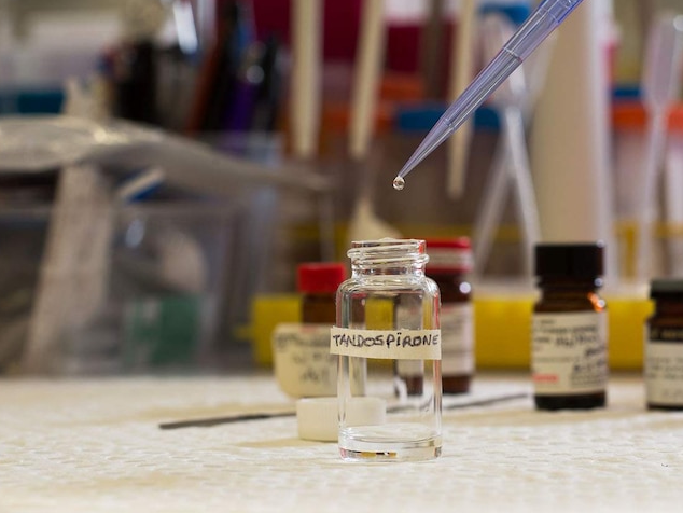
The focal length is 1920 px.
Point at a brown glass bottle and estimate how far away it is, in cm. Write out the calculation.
Pixel: (569, 328)
Opposite edges: (569, 246), (569, 407)
Apparent span = 407 - 246 = 161 px
Physical span ≈ 5.0 cm
Distance = focal length * physical span / apparent span = 1920 * 5.0 / 161 = 59.6 cm
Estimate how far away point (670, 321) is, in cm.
59.1
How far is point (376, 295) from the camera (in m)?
0.52
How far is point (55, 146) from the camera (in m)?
0.70
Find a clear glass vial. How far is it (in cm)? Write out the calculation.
Pixel: (389, 354)
Opposite edges: (387, 239), (391, 459)
Apparent span = sqrt((391 - 387)^2 + (459 - 239)^2) = 220 px
Physical span ≈ 6.0 cm
Distance = focal length * physical span / apparent span = 1920 * 6.0 / 220 = 52.4 cm
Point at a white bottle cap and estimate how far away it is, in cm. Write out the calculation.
Pixel: (328, 416)
Opposite edges: (296, 421), (386, 407)
Apparent span = sqrt((386 - 296)^2 + (421 - 407)^2) = 91 px
Physical span ≈ 2.5 cm
Distance = focal length * physical span / apparent span = 1920 * 2.5 / 91 = 52.7 cm
